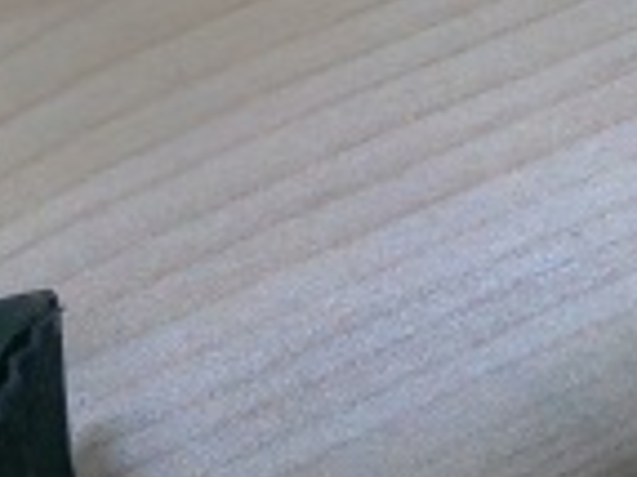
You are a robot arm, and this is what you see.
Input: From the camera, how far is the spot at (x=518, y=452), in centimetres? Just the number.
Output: 10.8
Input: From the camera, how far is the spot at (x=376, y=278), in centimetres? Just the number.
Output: 12.0
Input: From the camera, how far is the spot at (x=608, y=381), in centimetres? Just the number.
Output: 11.3
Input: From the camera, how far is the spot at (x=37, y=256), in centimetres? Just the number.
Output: 12.1
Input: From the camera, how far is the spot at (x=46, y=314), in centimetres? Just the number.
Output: 8.5
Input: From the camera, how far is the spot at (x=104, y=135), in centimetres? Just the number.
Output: 13.1
